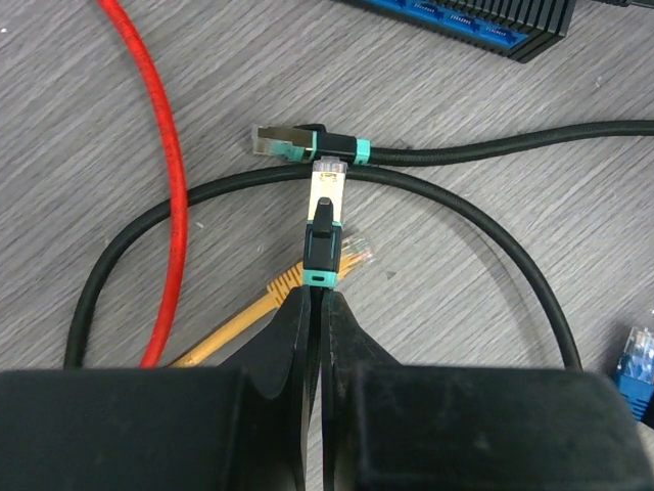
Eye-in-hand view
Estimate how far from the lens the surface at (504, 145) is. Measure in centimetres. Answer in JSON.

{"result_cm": 17.9}

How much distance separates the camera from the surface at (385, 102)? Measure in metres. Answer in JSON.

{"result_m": 0.176}

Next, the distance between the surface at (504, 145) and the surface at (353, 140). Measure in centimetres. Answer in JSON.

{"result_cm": 6.3}

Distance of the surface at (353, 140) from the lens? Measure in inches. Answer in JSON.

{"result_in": 6.5}

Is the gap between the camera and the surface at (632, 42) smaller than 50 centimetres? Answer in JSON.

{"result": true}

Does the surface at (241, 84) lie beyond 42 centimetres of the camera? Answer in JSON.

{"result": false}

